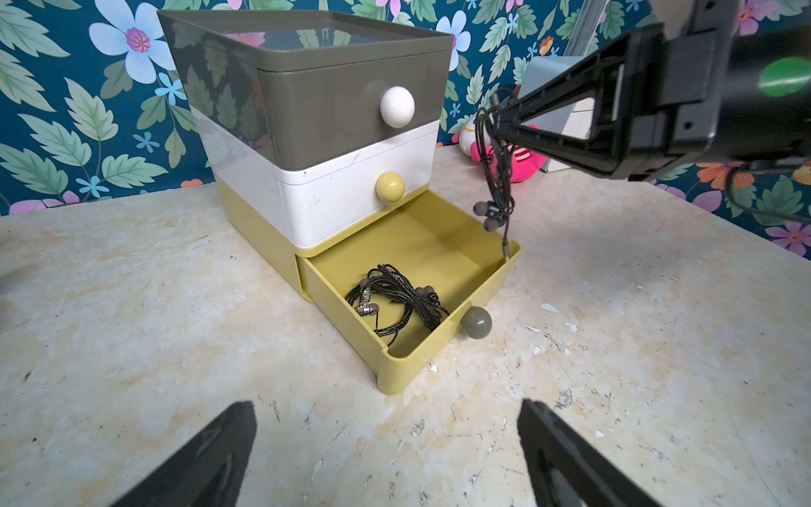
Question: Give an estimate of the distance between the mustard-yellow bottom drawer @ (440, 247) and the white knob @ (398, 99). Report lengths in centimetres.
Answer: ~19.7 cm

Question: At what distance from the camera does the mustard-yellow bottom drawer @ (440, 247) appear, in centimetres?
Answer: ~37.9 cm

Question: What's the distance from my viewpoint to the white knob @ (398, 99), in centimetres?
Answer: ~22.3 cm

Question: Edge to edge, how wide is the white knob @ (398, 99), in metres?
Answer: ~0.028 m

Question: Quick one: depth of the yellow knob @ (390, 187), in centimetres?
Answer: ~27.2 cm

